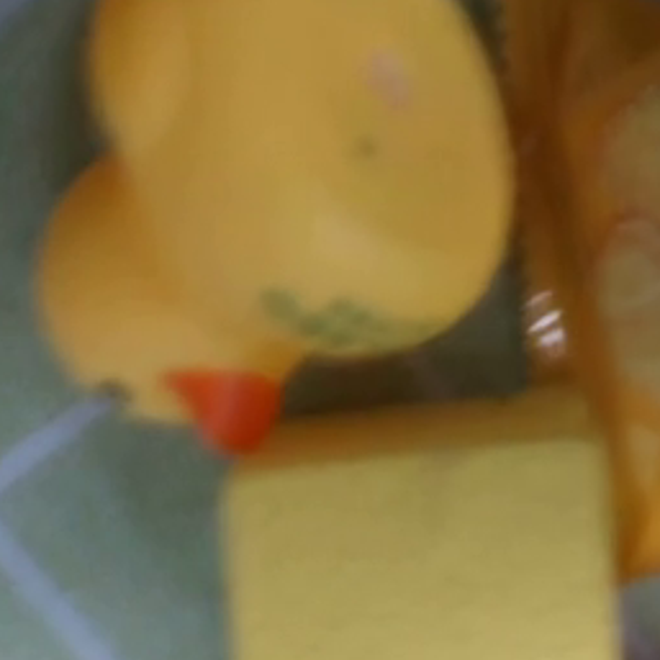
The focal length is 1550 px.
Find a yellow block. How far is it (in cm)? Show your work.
Location: (425, 633)
Endpoints: (231, 642), (617, 599)
Size in pixels = √((617 - 231)² + (642 - 599)²) = 388 px
Actual size ≈ 3.7 cm
Depth = focal length · actual size / size in pixels = 1550 · 3.7 / 388 = 14.8 cm
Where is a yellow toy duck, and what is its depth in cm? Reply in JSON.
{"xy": [283, 157], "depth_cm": 14.2}
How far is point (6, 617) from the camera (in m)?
0.183
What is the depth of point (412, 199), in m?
0.150
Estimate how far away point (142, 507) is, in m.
0.185
